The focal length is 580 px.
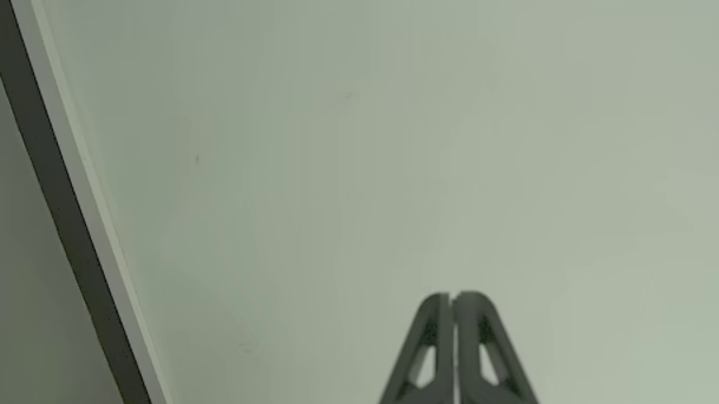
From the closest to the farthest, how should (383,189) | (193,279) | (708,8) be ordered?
(708,8) → (383,189) → (193,279)

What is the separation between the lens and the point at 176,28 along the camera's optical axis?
64.9 cm

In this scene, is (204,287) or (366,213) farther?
(204,287)

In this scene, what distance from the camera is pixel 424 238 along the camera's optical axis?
2.319ft

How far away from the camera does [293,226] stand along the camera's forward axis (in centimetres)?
72.8

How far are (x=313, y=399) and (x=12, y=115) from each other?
20.56 inches

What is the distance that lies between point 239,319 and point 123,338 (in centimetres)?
17.3

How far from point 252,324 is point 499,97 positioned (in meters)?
0.447

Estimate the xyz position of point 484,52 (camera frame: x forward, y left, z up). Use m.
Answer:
(0.604, -0.131, 0.154)

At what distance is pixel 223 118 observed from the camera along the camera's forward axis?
683mm

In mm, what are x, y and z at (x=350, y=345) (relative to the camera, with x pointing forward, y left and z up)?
(796, 12, -199)

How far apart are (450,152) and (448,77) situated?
0.084 meters

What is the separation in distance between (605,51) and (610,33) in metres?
0.018

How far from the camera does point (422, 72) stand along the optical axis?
0.625 m

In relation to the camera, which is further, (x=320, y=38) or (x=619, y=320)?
(x=619, y=320)

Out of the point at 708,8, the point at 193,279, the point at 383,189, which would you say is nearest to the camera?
the point at 708,8

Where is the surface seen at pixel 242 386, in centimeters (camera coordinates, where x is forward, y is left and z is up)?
(86.0, 17.1, -27.3)

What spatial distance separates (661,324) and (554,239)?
19.8 centimetres

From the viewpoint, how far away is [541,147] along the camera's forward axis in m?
0.635

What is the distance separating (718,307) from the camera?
0.680m

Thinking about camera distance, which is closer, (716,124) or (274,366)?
(716,124)

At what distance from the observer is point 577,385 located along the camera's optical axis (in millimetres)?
766

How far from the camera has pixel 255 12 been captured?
0.627 m
